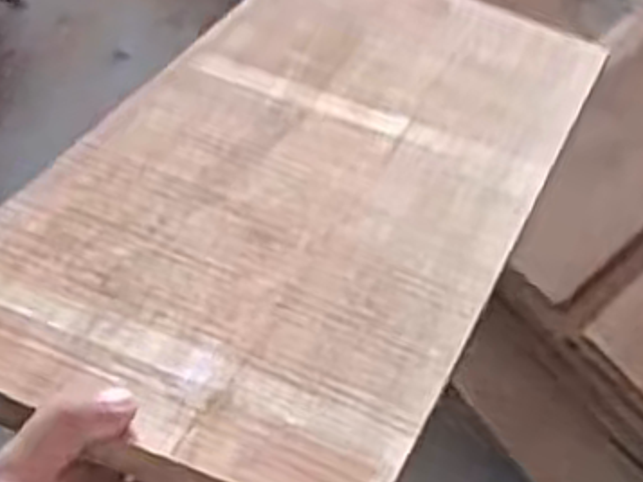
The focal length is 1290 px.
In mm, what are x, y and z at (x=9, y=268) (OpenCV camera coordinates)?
(-148, 13, 621)

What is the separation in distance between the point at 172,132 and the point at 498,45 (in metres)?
0.246

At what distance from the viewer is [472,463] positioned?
147.9 cm

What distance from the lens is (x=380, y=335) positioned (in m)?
0.632

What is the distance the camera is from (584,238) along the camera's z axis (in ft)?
4.712

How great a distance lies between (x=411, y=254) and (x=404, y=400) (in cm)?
10.6

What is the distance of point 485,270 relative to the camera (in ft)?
2.248

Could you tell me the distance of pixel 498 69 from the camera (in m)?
0.838

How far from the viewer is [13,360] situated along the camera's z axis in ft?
1.898

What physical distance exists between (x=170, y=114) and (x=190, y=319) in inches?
6.90

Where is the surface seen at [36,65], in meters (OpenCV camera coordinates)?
(-0.412, -0.254, 1.907)

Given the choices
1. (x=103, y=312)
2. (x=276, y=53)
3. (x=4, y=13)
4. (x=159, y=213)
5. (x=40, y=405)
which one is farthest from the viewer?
(x=4, y=13)

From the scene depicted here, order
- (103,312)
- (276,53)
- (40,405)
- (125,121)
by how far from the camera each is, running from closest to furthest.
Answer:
(40,405), (103,312), (125,121), (276,53)

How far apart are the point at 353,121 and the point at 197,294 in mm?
189

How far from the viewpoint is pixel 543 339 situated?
56.67 inches

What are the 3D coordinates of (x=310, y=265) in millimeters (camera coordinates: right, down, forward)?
(-5, 13, 664)

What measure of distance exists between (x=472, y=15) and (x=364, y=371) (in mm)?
362

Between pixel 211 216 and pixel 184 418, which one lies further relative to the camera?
pixel 211 216

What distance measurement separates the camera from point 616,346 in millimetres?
1419

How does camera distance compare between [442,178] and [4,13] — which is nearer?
[442,178]

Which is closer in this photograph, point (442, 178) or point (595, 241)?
point (442, 178)

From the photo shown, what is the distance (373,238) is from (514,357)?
2.598 ft

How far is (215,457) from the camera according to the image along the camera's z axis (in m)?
0.554
